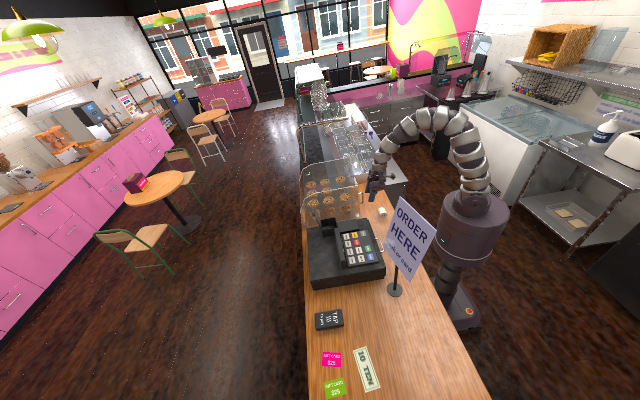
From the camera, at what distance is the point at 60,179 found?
3092 mm

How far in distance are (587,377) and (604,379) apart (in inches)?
3.56

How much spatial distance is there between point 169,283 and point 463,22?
5663mm

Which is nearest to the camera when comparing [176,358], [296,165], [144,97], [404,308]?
[404,308]

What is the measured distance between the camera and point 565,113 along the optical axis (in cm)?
241.8

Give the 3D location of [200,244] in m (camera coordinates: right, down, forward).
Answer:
(-1.584, 0.590, 2.995)

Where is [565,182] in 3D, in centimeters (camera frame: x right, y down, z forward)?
(266.8, -19.0, 245.5)

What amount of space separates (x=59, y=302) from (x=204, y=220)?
1755 mm

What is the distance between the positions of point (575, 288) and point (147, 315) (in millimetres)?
3985

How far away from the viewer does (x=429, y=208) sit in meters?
2.83

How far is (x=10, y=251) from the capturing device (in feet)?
8.06

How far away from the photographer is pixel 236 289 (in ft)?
7.88

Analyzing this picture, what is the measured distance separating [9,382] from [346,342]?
128.67 inches

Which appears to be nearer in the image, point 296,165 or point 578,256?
point 578,256

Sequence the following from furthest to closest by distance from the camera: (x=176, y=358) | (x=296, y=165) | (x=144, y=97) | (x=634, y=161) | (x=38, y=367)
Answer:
1. (x=144, y=97)
2. (x=296, y=165)
3. (x=38, y=367)
4. (x=176, y=358)
5. (x=634, y=161)

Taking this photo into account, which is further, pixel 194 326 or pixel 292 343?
pixel 194 326

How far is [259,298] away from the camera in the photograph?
2284 mm

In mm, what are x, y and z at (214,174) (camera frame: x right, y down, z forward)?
(-2040, -493, 4368)

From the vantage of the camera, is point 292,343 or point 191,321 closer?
point 292,343

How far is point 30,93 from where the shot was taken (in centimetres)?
344.9

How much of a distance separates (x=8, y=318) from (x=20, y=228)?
3.112 feet

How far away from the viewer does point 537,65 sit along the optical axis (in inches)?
92.72

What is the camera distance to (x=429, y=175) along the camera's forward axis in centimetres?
332.2
